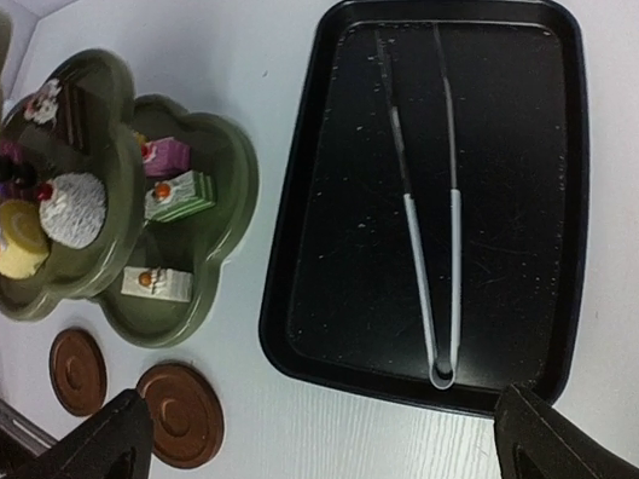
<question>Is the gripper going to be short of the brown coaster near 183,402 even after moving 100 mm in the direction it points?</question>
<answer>Yes.</answer>
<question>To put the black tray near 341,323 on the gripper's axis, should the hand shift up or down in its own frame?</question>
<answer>Down.</answer>
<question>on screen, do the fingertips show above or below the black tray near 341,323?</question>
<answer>Below.</answer>
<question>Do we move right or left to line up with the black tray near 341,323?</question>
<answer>Right.</answer>
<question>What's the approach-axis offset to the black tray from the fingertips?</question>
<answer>191 mm.</answer>
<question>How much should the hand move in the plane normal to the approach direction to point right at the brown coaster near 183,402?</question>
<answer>135 mm left, 237 mm down.</answer>
